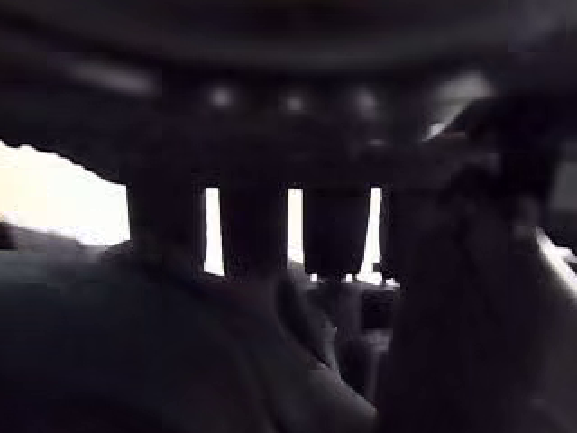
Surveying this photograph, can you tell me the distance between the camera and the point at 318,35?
0.162 ft

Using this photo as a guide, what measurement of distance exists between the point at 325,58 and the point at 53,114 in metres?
0.031

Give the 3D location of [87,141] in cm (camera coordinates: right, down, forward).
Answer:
(-2.4, -0.9, 6.7)

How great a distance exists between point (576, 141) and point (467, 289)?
0.054 ft

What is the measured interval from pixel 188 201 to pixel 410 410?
6.4 centimetres

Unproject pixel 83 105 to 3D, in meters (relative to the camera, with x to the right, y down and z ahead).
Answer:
(-0.022, -0.011, 0.060)

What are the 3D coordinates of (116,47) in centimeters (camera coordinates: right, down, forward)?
(-1.6, -1.5, 5.2)

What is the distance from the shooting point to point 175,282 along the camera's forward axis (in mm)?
97

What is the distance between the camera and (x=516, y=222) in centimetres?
4.9

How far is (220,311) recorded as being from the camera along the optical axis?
95 millimetres

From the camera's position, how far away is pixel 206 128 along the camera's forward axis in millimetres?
62

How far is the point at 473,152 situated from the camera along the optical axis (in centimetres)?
6.3

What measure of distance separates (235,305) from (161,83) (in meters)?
0.051

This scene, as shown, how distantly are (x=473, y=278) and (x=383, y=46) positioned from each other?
0.022 m

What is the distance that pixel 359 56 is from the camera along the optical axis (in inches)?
1.98

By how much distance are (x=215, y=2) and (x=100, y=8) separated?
0.010 m

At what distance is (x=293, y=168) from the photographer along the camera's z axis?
74mm

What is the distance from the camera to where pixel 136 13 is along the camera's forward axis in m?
0.050
